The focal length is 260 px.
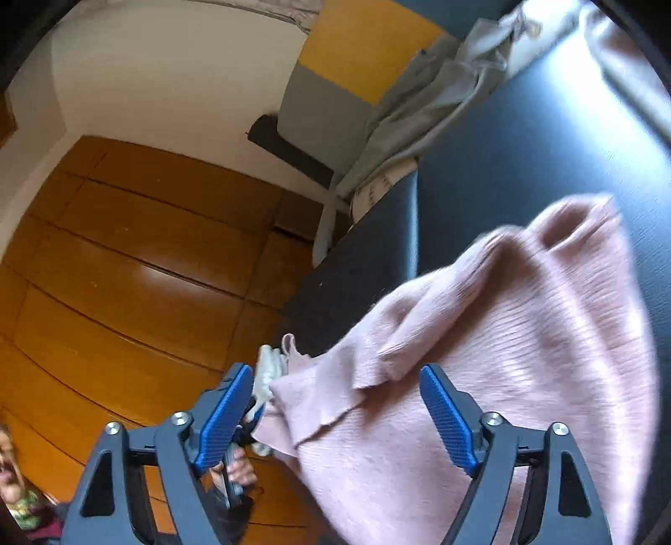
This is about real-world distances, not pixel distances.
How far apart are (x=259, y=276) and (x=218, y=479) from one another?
1.077 metres

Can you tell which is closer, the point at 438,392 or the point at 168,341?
the point at 438,392

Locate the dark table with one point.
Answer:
[524, 138]

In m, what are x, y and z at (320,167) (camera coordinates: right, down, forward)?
(-0.078, -0.589, 1.147)

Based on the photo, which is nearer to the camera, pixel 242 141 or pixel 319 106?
pixel 319 106

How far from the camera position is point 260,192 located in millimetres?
1431

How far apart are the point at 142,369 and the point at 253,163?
1.249m

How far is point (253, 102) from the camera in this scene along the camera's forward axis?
37.68 inches

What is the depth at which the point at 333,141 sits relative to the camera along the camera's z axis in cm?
90.7

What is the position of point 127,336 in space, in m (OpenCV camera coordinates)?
(-0.952, 0.218, 0.866)

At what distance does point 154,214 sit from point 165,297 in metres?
0.461

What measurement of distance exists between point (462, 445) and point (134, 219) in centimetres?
150.2

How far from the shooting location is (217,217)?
4.097 feet

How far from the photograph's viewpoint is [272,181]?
1466 millimetres

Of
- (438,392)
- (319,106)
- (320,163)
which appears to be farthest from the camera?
(320,163)

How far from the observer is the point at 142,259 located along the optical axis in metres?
0.990

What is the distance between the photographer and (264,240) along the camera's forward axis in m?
1.359

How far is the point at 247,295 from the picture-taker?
4.039 feet
